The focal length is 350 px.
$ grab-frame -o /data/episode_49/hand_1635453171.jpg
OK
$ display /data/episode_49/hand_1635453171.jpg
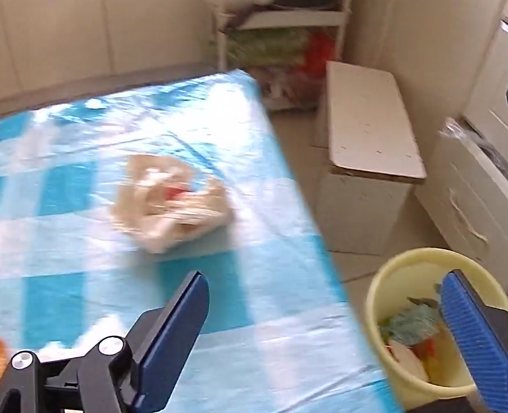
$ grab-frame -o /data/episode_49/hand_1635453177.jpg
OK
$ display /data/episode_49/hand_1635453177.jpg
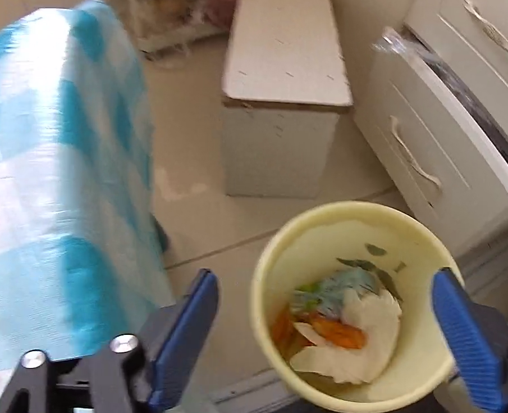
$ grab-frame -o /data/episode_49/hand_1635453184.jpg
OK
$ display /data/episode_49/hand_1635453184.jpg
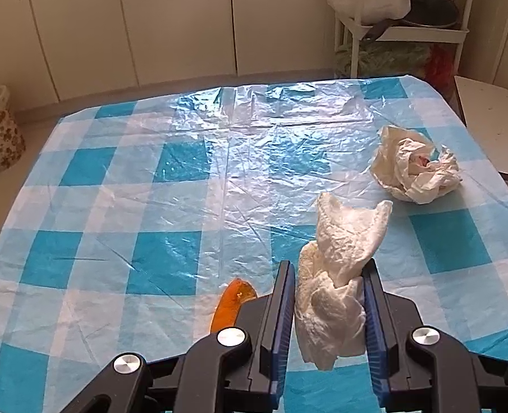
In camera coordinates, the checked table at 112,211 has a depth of 29.2 centimetres.
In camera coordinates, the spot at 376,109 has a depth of 35.4 centimetres.
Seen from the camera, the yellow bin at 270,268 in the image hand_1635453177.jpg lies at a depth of 33.2 centimetres.
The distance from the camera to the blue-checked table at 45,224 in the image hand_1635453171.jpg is 25.0 centimetres.
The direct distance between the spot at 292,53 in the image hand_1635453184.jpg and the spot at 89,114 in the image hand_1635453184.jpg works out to 85.6 centimetres.
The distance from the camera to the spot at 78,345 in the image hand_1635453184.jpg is 21.0 centimetres.
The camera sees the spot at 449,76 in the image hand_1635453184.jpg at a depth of 87.9 centimetres.
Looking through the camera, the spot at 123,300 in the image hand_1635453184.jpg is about 23.4 centimetres away.
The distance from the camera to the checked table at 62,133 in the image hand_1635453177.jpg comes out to 17.6 centimetres.
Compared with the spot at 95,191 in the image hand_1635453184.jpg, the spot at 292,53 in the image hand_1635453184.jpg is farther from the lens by 76.9 centimetres.
